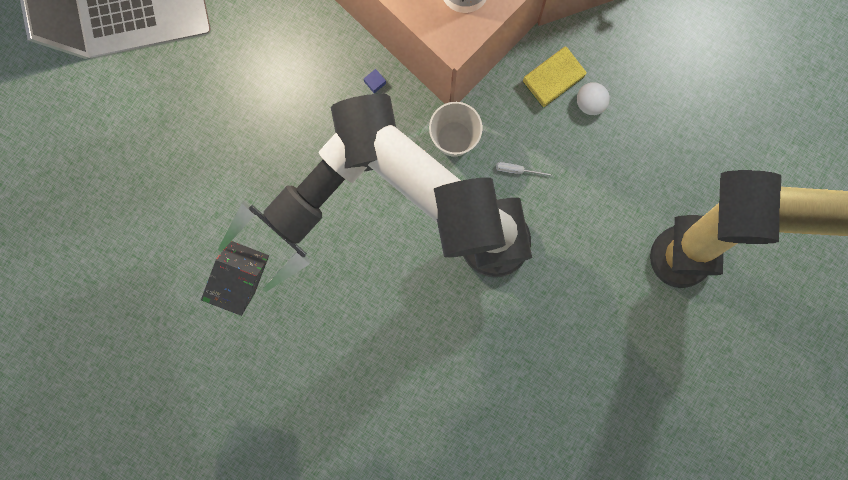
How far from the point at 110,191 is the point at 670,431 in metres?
1.050

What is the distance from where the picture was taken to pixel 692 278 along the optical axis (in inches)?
112.00

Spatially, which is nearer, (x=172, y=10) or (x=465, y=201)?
(x=465, y=201)

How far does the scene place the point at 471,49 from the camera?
2603 mm

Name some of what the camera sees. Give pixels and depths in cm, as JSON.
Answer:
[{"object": "ball", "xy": [593, 98], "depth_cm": 285.8}, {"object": "sponge", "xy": [554, 76], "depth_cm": 288.3}]

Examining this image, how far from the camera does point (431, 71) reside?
9.044ft

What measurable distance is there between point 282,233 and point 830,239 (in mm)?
986

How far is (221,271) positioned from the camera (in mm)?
2484

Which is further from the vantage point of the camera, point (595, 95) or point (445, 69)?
point (595, 95)

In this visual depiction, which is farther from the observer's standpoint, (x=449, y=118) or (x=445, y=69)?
(x=449, y=118)

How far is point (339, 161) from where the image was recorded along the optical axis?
8.237 ft

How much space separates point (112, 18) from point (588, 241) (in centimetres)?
91.6

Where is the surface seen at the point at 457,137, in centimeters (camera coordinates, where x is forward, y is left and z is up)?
(290.2, -5.8, 17.8)

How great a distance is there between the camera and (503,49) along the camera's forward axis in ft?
9.337

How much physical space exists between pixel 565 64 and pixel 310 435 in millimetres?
774

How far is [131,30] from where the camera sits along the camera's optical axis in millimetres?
2914

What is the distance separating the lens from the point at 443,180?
2.447 meters

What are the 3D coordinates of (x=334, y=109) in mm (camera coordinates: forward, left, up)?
(2520, 135, 197)
